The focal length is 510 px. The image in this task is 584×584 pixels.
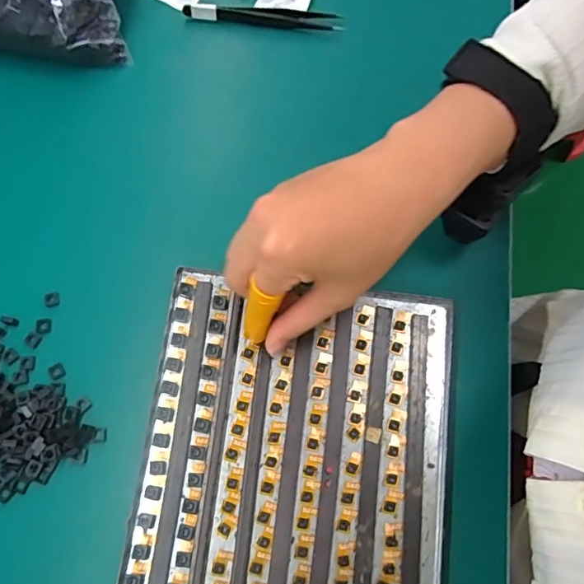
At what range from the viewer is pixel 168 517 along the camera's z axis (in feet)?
0.934

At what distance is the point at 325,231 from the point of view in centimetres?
25.0

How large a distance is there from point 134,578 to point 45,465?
3.41 inches

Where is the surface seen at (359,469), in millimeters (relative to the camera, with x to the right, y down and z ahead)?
(41, 111, 297)

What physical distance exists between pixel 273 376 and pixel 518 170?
187 millimetres

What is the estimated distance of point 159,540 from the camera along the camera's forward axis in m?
0.280

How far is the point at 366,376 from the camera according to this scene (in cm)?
31.8

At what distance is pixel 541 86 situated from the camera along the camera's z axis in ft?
0.894

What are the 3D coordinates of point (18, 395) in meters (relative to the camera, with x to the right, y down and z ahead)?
(-0.174, 0.069, 0.310)

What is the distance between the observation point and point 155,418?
0.305m

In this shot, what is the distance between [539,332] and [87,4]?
0.413 m

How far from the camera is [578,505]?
215 mm

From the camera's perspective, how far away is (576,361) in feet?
0.826

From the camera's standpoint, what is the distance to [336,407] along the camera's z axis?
311 millimetres

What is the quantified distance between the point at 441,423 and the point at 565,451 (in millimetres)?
91

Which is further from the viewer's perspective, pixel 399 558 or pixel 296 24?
pixel 296 24

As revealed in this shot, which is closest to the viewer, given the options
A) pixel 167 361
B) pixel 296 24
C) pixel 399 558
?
pixel 399 558

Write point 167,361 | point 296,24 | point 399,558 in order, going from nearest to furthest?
point 399,558
point 167,361
point 296,24

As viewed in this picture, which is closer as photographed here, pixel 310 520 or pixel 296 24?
pixel 310 520

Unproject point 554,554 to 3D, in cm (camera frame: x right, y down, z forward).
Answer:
(12.3, 12.5, 22.6)

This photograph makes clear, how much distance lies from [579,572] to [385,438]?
0.119 metres

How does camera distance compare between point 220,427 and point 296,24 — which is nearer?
point 220,427

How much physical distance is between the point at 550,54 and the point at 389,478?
0.780 ft
